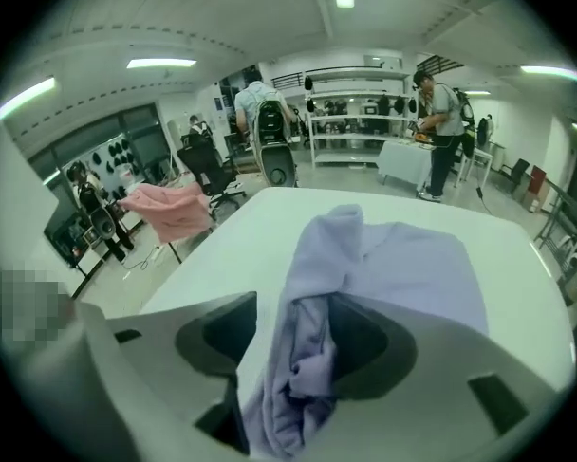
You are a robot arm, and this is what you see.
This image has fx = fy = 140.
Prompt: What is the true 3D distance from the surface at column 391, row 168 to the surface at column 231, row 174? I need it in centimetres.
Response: Around 222.6 centimetres

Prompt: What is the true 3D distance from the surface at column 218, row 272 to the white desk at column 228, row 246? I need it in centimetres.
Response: Around 5.7 centimetres

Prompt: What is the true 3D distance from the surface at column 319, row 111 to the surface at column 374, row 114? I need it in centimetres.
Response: Around 110.3 centimetres

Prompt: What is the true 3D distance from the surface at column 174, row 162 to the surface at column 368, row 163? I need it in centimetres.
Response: Around 484.9 centimetres

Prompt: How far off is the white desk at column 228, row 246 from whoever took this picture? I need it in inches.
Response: Around 9.7 inches

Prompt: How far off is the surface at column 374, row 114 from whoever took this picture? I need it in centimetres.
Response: Around 190.3 centimetres

